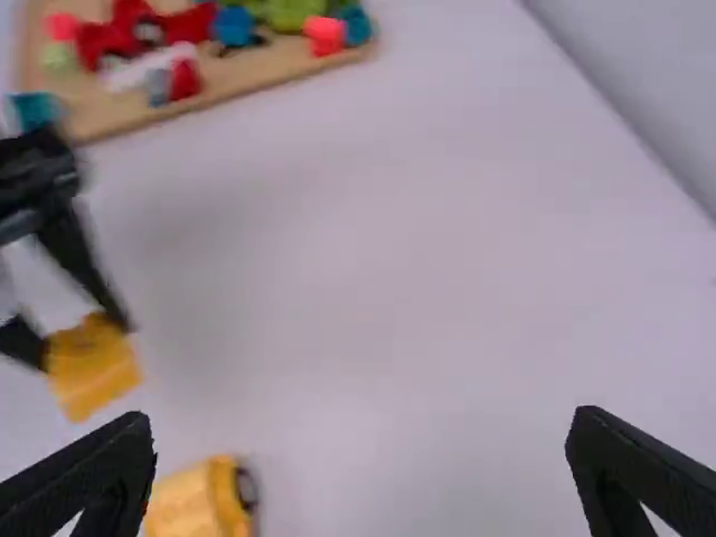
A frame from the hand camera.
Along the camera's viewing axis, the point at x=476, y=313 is 318 millimetres out.
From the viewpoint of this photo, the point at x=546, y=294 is 319 millimetres away.
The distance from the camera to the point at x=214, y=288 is 349 millimetres.
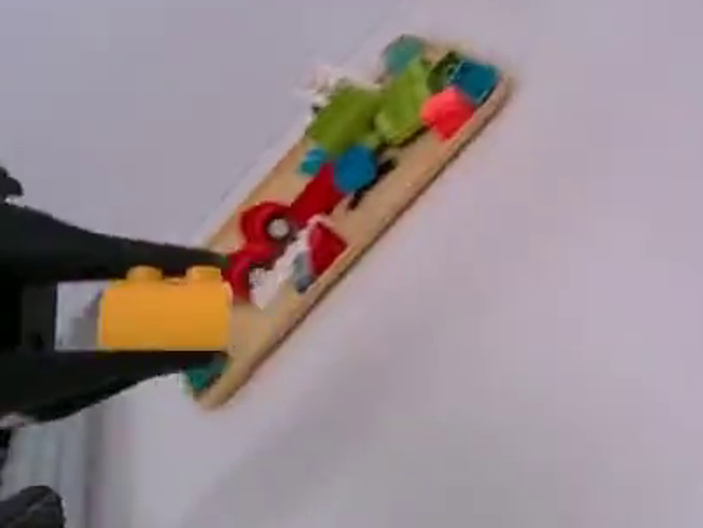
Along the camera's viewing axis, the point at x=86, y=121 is 817 millimetres out.
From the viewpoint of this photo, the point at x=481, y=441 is 351 millimetres away.
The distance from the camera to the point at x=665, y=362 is 301 millimetres.
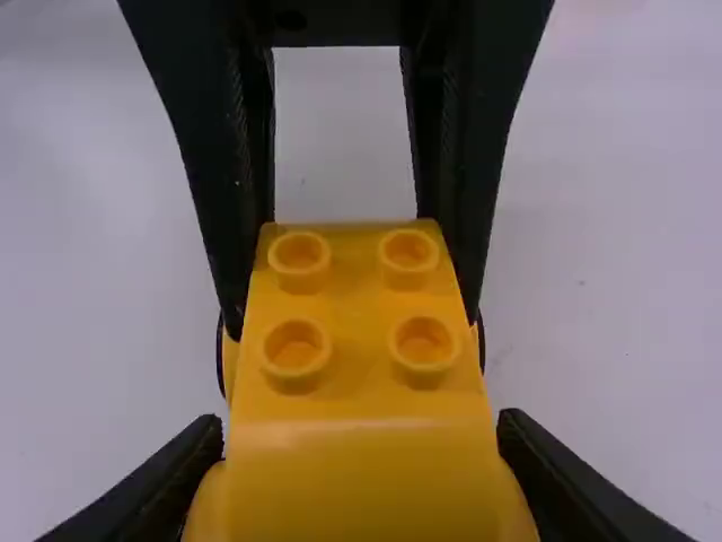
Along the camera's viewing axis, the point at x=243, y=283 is 81 millimetres out.
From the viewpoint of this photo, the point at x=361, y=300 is 73 millimetres away.
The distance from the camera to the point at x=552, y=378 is 123 millimetres.
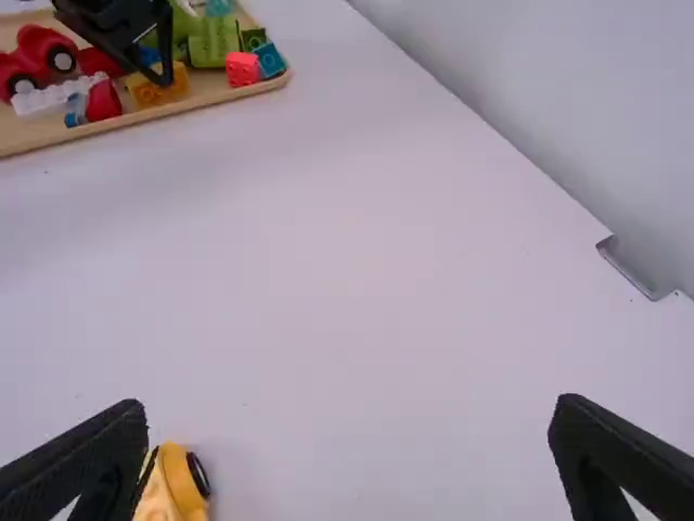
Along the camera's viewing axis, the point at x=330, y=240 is 359 millimetres out.
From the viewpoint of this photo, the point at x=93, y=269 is 330 millimetres away.
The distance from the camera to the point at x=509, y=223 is 382 millimetres.
